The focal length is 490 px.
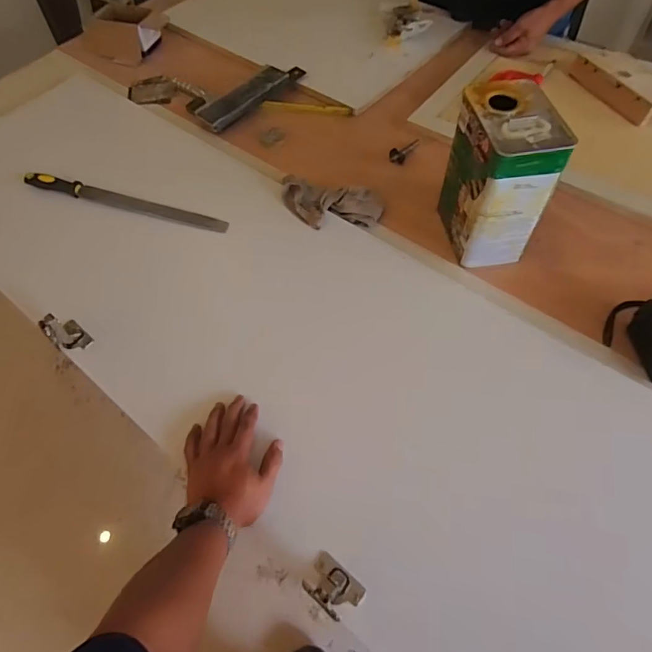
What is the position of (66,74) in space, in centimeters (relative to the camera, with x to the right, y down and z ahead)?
(-62.1, -60.1, 111.4)

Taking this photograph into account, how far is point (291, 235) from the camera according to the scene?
83.6 centimetres

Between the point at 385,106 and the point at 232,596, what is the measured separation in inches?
47.35

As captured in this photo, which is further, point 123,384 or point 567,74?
point 567,74

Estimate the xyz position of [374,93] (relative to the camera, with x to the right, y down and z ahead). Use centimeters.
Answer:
(10.7, -52.6, 109.2)

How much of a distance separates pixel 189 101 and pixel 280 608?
1222 millimetres

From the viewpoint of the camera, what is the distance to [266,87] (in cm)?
102.0

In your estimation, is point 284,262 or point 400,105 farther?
point 400,105

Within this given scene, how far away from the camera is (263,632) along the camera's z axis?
1211mm

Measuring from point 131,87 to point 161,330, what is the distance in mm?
665

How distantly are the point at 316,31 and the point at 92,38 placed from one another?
22.11 inches

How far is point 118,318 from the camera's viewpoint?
2.517ft

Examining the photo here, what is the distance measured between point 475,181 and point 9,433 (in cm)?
152.4

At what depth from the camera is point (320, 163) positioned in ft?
3.161

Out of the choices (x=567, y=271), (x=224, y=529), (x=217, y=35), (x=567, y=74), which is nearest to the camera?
(x=224, y=529)

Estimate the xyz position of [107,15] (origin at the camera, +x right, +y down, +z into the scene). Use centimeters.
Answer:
(-54.9, -77.8, 116.7)

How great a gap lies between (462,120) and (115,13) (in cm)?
98.6

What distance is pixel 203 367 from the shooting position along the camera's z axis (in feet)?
2.603

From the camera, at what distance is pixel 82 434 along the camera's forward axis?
1570 millimetres

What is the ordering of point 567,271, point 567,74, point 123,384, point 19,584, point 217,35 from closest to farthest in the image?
point 123,384, point 567,271, point 567,74, point 217,35, point 19,584

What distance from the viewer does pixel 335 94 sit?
1.071 metres

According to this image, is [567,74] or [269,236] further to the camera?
[567,74]

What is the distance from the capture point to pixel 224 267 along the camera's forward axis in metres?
0.825
